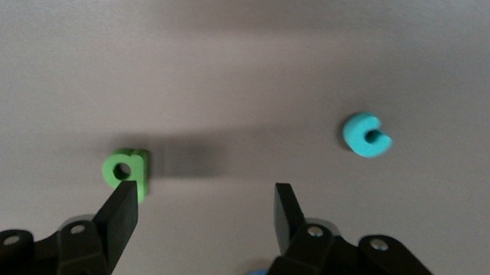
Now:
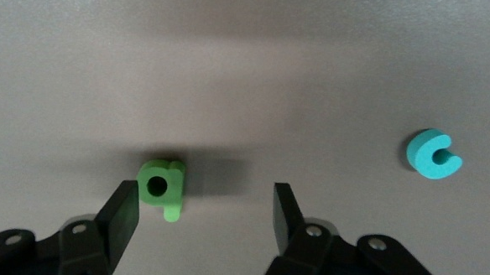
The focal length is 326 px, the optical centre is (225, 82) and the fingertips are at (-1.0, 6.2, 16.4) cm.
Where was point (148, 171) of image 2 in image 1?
[114, 158]
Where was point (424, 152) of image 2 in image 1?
[358, 133]
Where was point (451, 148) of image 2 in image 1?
[382, 129]
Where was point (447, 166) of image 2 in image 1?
[379, 145]
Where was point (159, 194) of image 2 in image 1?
[124, 178]
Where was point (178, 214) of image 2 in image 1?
[142, 195]
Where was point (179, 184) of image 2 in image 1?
[141, 168]
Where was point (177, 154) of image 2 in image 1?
[148, 141]
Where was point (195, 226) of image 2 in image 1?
[161, 206]
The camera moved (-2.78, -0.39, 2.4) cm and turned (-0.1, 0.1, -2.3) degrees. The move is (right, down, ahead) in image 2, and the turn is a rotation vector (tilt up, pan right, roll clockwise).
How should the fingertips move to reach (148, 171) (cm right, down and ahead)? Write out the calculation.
Same point in image 1: (114, 158)
Lens distortion: small
Without the rotation = (114, 158) rotated by (0.1, -0.1, 2.3) degrees = (110, 153)
Shift in x = 110 - 148 = -38 px
Pixels from centre = 110 - 225 = -115 px
Depth = (focal length * move right - pixels from centre * move ahead) / shift = (326 * (-2.78) - (-115) * 2.4) / (-38) = (-906.28 - (-276)) / (-38) = -630.28 / (-38) = 16.6 cm
Right of the camera = (x - centre x) * depth / focal length = (148 - 225) * 16.6 / 326 = -3.9 cm
Down from the camera = (y - centre y) * depth / focal length = (171 - 82) * 16.6 / 326 = 4.5 cm
From the fingertips = (right, down, depth) - fingertips = (-3.9, 4.5, 16.6) - (-1.0, 6.2, 16.4) = (-2.9, -1.7, 0.2) cm
Between the fingers? maybe
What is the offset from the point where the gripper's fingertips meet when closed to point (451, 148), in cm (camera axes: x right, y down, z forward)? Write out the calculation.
Same point in image 1: (382, 129)
Lens distortion: small
Without the rotation = (382, 129) rotated by (0.1, -0.1, 2.3) degrees = (379, 135)
Shift in x = 379 - 451 = -72 px
Pixels from centre = 379 - 225 = 154 px
Depth = (focal length * move right - pixels from centre * move ahead) / shift = (326 * (-2.78) - 154 * 2.4) / (-72) = (-906.28 - 369.6) / (-72) = -1275.88 / (-72) = 17.7 cm
Right of the camera: about 12.4 cm
Down from the camera: about 3.7 cm
From the fingertips = (right, down, depth) - fingertips = (12.4, 3.7, 17.7) - (-1.0, 6.2, 16.4) = (13.4, -2.5, 1.3) cm
Between the fingers? no
